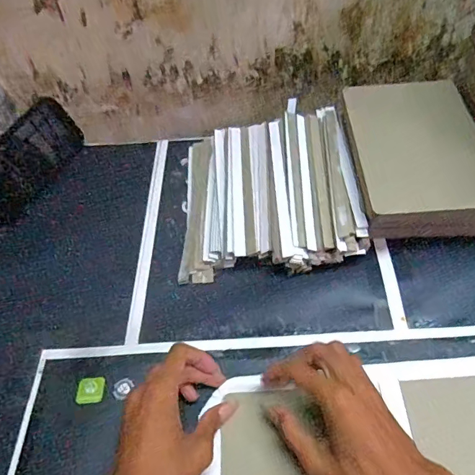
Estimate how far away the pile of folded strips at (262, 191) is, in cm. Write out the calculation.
Edges: (183, 242), (370, 242)
Real span ≈ 23.9 cm
Span in the image = 370 − 183 = 187 px
Focal length ≈ 430 px
Depth = focal length × real span / span in the image = 430 × 23.9 / 187 = 55.0 cm
